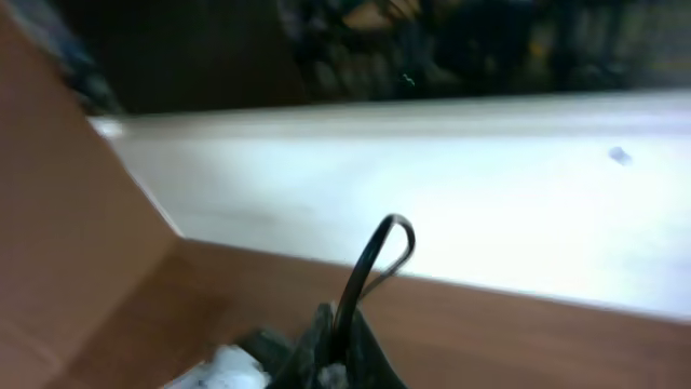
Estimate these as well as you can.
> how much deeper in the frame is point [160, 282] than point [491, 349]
approximately 34.0 centimeters
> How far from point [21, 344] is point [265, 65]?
approximately 78.0 centimeters
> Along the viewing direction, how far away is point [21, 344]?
approximately 73.7 centimeters
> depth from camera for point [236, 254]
approximately 99.0 centimeters
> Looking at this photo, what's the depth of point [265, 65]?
approximately 70.5 centimeters
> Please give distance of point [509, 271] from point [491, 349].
approximately 14.8 centimeters
